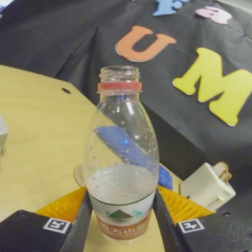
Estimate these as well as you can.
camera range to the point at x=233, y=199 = 48.0 cm
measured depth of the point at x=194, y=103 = 63.3 cm
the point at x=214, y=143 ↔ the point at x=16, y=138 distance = 68.9 cm
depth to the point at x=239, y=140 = 51.3 cm
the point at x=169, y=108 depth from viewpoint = 68.1 cm
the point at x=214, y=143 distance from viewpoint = 57.1 cm
